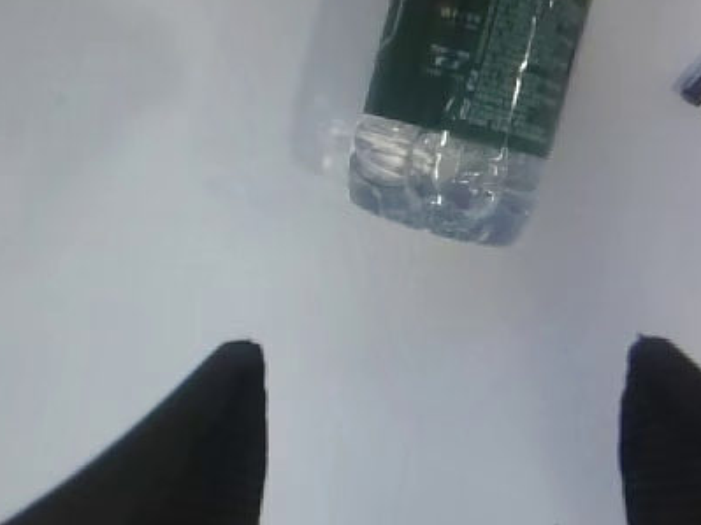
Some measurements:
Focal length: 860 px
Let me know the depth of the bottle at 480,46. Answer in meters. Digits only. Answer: 0.232
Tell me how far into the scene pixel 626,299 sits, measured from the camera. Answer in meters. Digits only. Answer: 0.302
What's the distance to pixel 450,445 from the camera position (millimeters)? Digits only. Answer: 312
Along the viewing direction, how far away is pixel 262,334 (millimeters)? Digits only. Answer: 307
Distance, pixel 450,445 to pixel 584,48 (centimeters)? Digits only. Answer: 14.7
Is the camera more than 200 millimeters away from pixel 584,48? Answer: Yes
